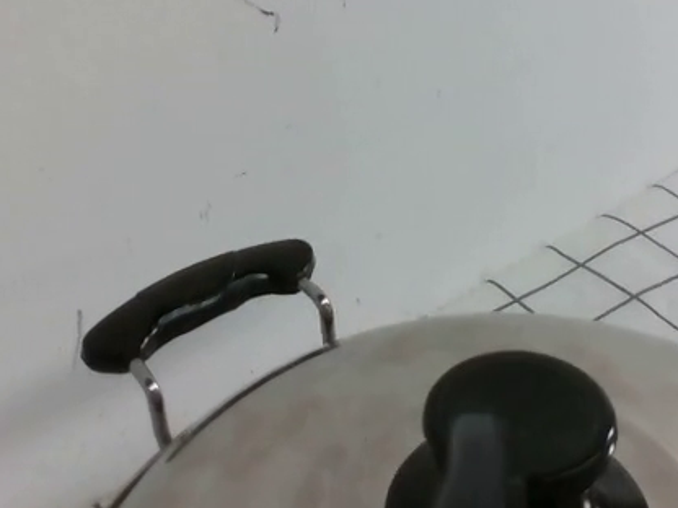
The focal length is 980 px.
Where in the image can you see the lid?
(277, 492)

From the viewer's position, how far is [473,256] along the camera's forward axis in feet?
1.822

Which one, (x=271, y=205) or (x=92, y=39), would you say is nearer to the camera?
(x=92, y=39)

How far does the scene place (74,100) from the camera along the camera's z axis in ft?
1.290

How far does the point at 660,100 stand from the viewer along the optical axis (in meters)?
0.585

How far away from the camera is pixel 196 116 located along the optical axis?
1.402 ft

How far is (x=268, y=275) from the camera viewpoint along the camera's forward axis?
334 mm

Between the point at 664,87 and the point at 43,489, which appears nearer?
the point at 43,489

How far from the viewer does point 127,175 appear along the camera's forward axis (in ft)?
1.374

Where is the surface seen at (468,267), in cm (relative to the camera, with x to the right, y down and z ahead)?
(7.4, 0.8, 55.8)

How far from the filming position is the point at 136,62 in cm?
40.2

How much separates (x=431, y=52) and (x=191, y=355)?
187 millimetres

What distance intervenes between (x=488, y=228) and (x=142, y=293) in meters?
0.262

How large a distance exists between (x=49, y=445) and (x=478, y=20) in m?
0.283

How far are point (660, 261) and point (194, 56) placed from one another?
11.84 inches

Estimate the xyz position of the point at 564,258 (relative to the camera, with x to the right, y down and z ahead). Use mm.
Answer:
(133, 2, 577)

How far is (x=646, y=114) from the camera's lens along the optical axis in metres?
0.583

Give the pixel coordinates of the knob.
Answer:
(530,417)

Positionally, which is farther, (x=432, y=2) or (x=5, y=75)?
(x=432, y=2)
